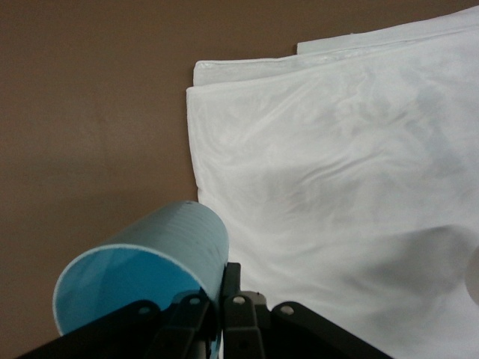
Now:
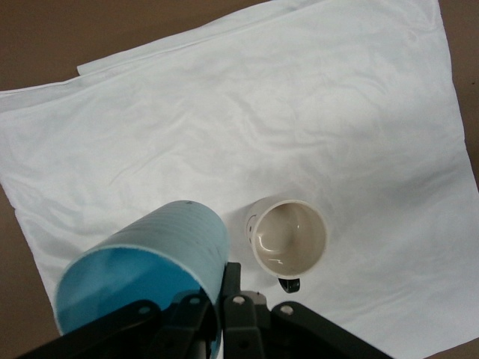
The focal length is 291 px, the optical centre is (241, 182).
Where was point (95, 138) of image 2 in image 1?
[299, 128]
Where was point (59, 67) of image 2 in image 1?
[278, 41]
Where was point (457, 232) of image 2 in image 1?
out of view
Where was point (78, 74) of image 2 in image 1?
[296, 52]
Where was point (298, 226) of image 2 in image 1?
out of view
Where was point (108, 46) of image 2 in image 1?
[337, 24]
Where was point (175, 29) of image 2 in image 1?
[419, 13]
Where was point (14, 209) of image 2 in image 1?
[198, 188]
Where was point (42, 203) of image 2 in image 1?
[227, 188]
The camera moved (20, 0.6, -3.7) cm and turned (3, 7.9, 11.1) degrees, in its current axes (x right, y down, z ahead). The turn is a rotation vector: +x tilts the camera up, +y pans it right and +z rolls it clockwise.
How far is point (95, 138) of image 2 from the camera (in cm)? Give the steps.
Match in image 1: (299, 128)
Lens distortion: small
Corrected for the turn = (299, 128) rotated by (-3, -7.9, -11.1) degrees = (248, 138)
Shift in x = 248 − 95 = 153 px
Pixels from centre = 248 − 241 = 7 px
Depth = (focal length × move right − pixels from centre × move ahead) ÷ shift = (291 × 20 − 7 × (-3.7)) ÷ 153 = (5820 − (-25.9)) ÷ 153 = 5845.9 ÷ 153 = 38.2 cm
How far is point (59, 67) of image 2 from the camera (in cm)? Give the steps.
Match in image 1: (278, 41)
Lens distortion: small
Corrected for the turn = (278, 41) rotated by (-3, -7.9, -11.1) degrees = (212, 59)
Shift in x = 212 − 59 = 153 px
Pixels from centre = 212 − 241 = -29 px
Depth = (focal length × move right − pixels from centre × move ahead) ÷ shift = (291 × 20 − (-29) × (-3.7)) ÷ 153 = (5820 − 107.3) ÷ 153 = 5712.7 ÷ 153 = 37.3 cm
